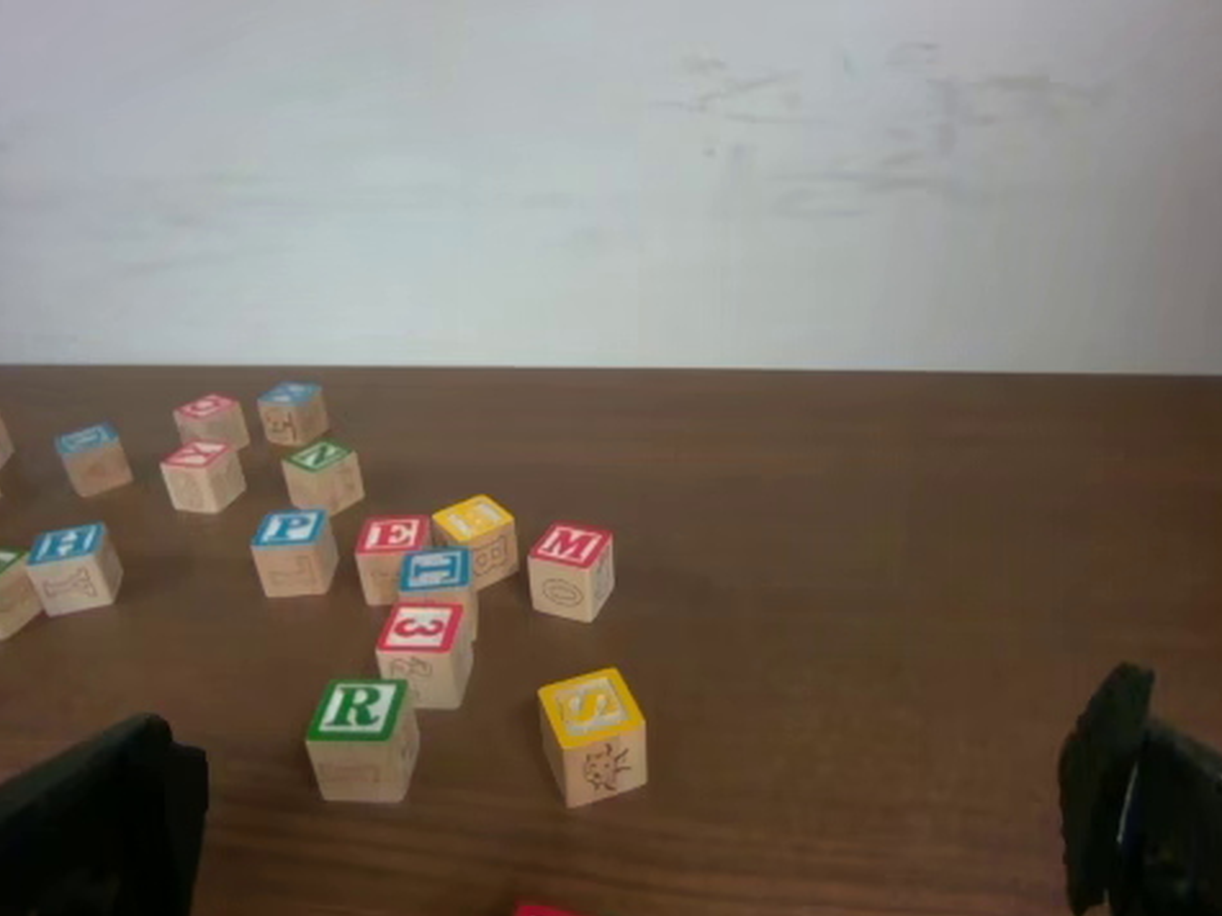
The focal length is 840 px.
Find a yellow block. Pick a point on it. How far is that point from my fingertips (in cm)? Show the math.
Where the fingertips would meet: pixel (587, 767), depth ≈ 9.5 cm
Yellow block: pixel (592, 711), depth ≈ 29.2 cm
Forward = object depth - fingertip depth = 29.2 - 9.5 = 19.7 cm
Right of the fingertips ≈ 0.1 cm
Down from the fingertips ≈ 5.3 cm
Total distance = sqrt(forward^2 + right^2 + down^2) = sqrt(19.7^2 + 0.1^2 + 5.3^2) = 20.4 cm
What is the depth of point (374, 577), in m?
0.39
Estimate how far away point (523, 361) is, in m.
0.65
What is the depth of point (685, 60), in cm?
52.6
